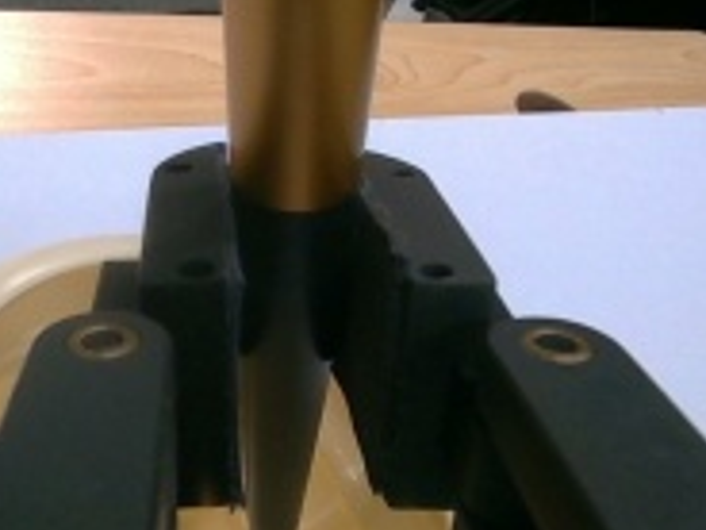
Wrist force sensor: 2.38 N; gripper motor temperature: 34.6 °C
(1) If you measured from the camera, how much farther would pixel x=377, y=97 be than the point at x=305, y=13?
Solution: 34.7 cm.
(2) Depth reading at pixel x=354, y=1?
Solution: 8.2 cm.
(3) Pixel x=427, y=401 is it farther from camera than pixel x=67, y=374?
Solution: Yes.
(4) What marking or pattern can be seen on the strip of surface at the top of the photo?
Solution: It has a light wood grain pattern.
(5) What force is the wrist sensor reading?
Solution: 2.38 N
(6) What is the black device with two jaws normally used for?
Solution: It is a gripper used for grasping and holding objects.
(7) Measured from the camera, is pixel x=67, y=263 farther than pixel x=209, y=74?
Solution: No.
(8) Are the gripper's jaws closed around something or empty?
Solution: Closed around something
